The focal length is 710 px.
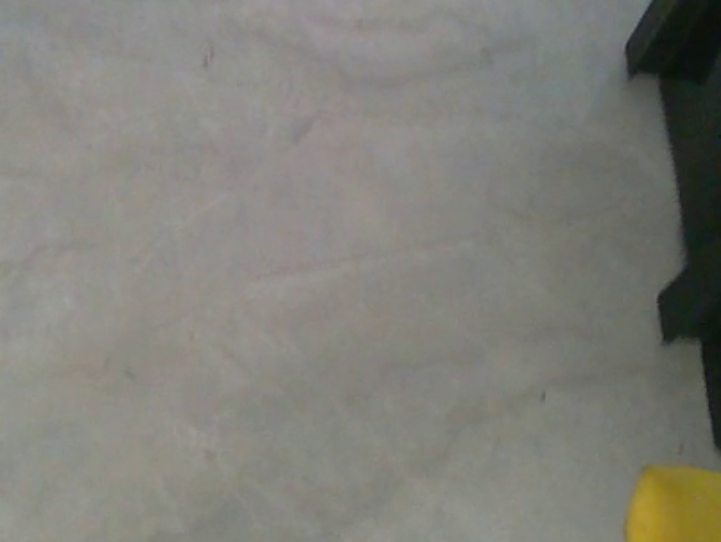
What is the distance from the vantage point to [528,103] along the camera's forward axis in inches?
8.85

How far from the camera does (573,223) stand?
8.04 inches

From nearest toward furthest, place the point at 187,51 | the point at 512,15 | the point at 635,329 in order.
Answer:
the point at 635,329, the point at 187,51, the point at 512,15

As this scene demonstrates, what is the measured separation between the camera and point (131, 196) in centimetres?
19.3

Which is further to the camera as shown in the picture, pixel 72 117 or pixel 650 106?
pixel 650 106

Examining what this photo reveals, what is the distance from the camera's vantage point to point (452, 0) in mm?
245

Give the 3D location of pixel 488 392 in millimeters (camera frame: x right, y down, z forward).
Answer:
(30, 29, 177)

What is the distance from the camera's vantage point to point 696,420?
18.0 cm

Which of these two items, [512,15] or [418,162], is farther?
[512,15]

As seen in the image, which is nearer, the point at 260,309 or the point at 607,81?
the point at 260,309

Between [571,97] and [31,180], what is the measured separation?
0.166 m

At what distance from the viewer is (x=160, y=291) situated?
0.180 meters

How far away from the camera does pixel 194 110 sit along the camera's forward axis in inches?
8.28

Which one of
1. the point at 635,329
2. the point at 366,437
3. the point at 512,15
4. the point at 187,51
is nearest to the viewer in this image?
the point at 366,437

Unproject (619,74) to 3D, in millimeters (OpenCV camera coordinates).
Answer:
(82, -63, 234)

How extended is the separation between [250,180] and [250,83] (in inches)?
1.48

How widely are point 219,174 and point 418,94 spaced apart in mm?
68

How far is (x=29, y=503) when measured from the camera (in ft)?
0.496

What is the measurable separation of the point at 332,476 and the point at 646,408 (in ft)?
0.255

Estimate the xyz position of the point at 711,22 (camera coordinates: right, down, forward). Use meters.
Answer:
(0.093, -0.066, 0.197)

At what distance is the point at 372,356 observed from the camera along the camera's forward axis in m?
0.178

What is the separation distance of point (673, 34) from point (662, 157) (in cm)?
3.5

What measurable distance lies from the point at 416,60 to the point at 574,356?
10.6 cm
